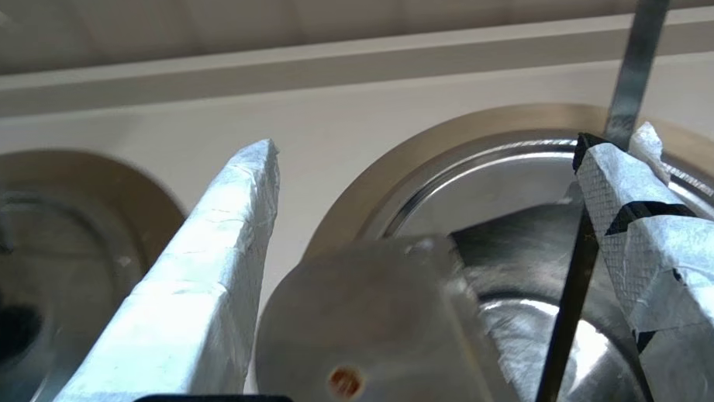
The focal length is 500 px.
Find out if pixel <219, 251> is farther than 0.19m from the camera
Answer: No.
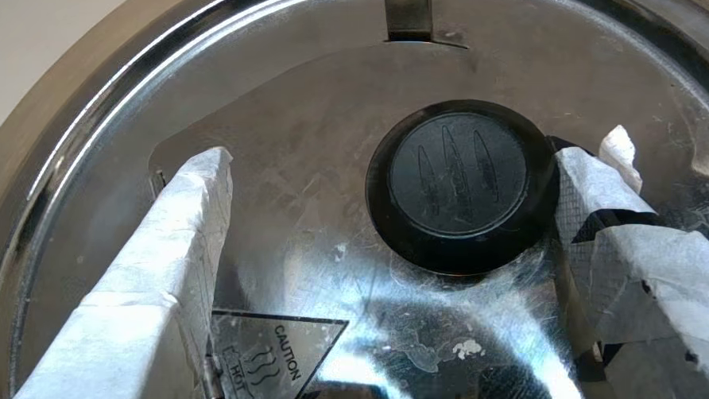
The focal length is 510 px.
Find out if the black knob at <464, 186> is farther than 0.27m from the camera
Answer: No.
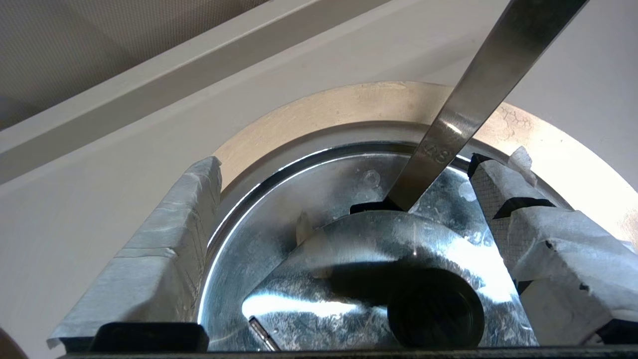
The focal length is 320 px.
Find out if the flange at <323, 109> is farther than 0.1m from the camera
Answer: Yes.
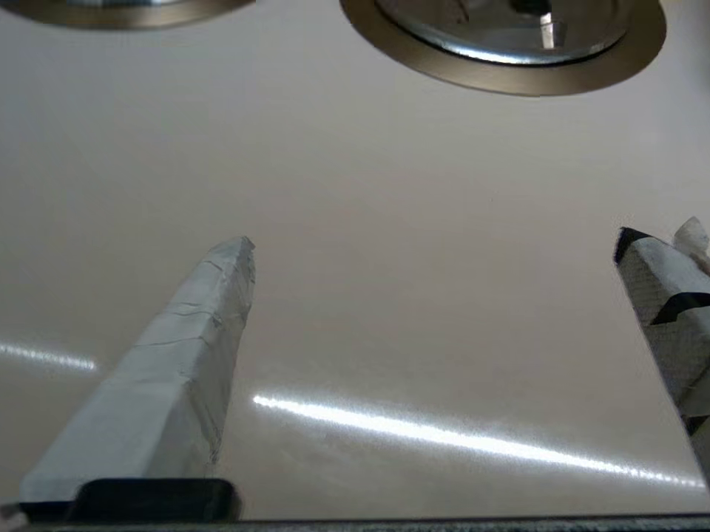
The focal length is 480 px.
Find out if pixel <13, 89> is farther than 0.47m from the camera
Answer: No.
